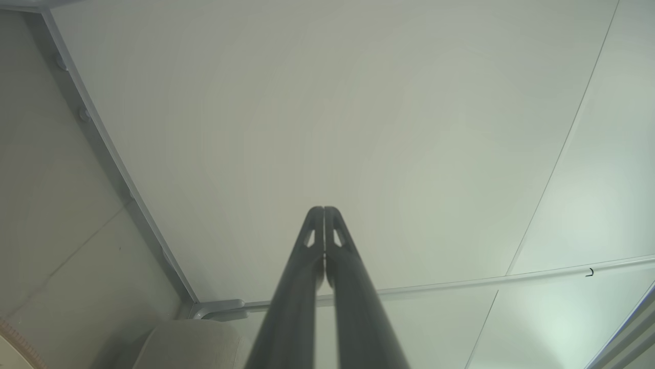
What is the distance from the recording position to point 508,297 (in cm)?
91.0

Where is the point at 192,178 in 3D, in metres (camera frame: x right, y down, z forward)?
(-0.335, 0.003, 0.627)

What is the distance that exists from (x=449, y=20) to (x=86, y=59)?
708 millimetres

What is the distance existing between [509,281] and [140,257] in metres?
1.207

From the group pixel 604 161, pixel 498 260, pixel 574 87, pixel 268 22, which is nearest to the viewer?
pixel 268 22

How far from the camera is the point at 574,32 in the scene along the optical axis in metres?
0.463

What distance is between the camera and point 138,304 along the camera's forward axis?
26.85 inches

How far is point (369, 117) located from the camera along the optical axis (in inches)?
21.79

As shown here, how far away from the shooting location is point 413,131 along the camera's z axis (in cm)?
57.3

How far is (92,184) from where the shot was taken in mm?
581

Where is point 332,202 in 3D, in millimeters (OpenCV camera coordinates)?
(19, 66, 670)

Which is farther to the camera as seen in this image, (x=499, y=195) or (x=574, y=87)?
(x=499, y=195)

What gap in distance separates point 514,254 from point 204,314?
3.499ft

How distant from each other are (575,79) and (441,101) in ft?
0.966

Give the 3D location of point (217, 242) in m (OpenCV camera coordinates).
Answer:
(-0.323, 0.194, 0.744)

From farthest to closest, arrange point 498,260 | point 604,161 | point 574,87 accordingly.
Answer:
point 498,260 → point 604,161 → point 574,87

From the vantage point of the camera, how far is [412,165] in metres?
0.621

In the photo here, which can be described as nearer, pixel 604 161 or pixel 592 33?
pixel 592 33

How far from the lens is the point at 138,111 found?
53.5cm

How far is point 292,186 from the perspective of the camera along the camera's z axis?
64.5cm

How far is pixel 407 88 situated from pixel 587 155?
52.0cm

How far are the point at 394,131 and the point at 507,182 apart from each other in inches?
13.90

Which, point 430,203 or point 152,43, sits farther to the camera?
point 430,203
